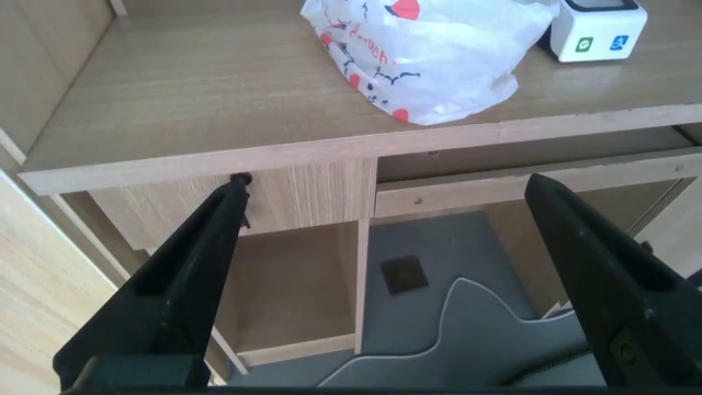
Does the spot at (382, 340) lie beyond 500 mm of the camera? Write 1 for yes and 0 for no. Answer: 1
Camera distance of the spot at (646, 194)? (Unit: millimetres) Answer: I'd estimate 600 mm.
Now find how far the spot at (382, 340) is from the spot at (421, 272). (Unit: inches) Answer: Best guess: 8.9 in.
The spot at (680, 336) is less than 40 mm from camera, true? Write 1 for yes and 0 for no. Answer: 0
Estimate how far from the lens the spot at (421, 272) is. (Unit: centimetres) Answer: It's about 103.3 cm away.
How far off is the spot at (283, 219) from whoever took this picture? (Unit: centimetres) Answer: Roughly 43.8 cm.
